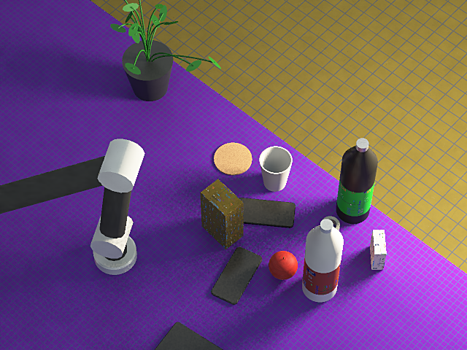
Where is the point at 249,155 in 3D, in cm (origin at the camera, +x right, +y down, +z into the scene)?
(4.4, -5.2, 338.7)

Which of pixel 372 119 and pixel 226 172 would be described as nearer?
pixel 226 172

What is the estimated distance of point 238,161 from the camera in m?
3.38

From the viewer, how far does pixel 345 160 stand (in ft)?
10.14

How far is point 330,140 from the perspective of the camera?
4228 mm

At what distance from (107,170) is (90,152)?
620 mm

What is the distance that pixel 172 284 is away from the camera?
3.19m

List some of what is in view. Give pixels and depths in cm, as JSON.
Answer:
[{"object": "coaster", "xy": [233, 159], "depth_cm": 338.1}, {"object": "box", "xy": [378, 249], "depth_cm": 314.4}]

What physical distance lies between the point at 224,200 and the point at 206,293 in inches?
9.59

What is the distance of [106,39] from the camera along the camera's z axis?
141.94 inches

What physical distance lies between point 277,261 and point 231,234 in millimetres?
141

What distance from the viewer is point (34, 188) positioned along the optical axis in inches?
112.90

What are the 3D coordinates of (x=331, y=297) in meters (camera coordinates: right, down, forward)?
(0.245, 0.305, 3.157)

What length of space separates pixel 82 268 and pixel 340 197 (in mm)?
678

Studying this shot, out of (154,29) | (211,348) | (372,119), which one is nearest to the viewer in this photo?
(211,348)

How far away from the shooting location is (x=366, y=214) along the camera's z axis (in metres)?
3.27

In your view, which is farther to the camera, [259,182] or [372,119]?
[372,119]

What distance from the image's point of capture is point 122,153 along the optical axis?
2812 mm
